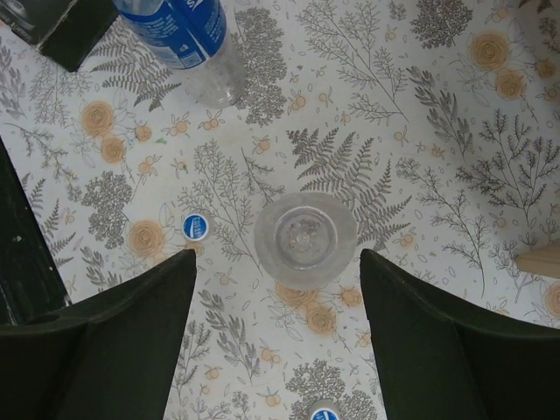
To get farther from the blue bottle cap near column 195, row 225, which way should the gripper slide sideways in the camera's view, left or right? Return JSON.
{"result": "right"}
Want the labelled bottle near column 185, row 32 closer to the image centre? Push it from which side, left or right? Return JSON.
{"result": "left"}
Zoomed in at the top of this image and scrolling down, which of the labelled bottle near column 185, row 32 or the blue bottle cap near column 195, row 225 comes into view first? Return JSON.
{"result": "the labelled bottle"}
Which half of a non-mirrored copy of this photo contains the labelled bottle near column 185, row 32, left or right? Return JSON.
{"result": "left"}
